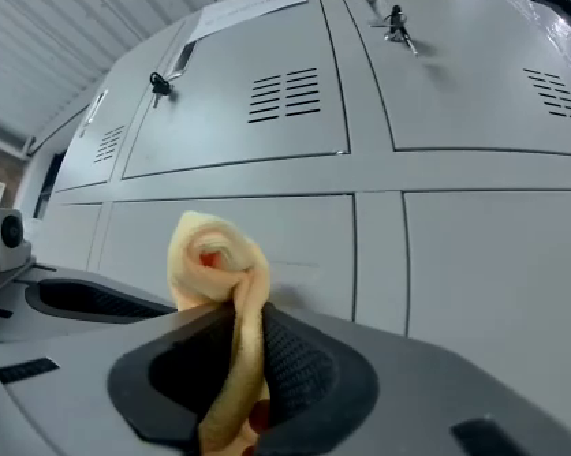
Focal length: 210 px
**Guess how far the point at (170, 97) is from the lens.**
21.6 cm

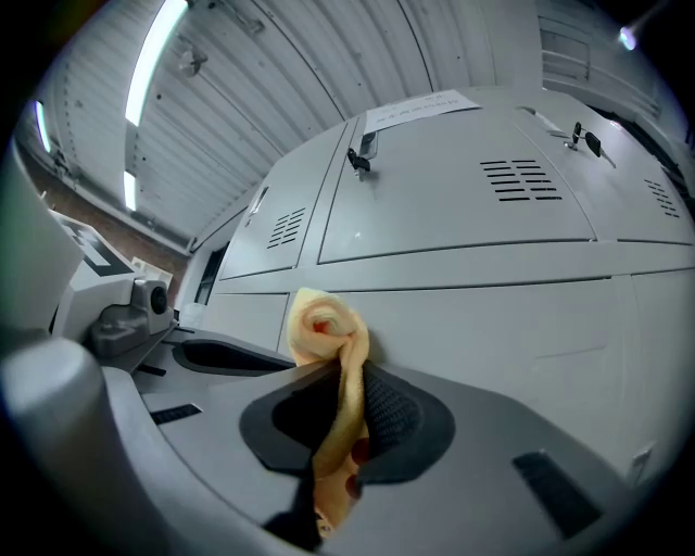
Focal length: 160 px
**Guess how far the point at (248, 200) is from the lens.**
186.7 cm

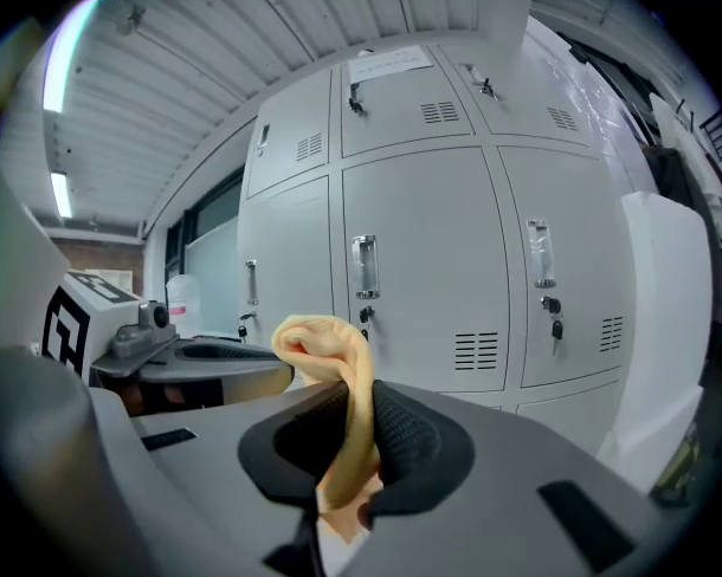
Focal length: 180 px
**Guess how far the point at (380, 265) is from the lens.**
29.1 cm

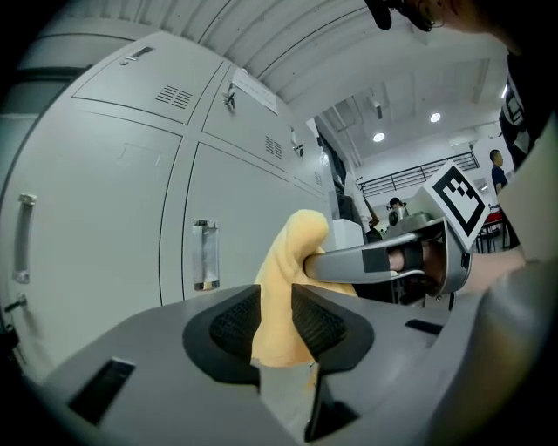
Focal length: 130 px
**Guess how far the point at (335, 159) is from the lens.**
472.2 cm

